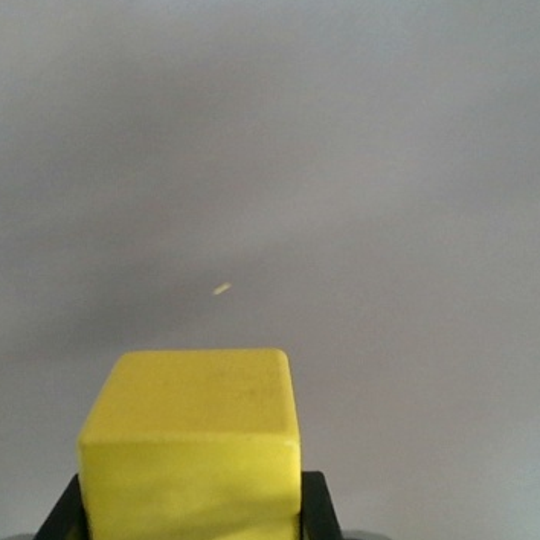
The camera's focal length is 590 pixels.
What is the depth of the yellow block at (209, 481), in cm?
13.0
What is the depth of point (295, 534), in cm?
13.1
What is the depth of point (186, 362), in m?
0.166
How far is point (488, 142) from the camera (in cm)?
32.7
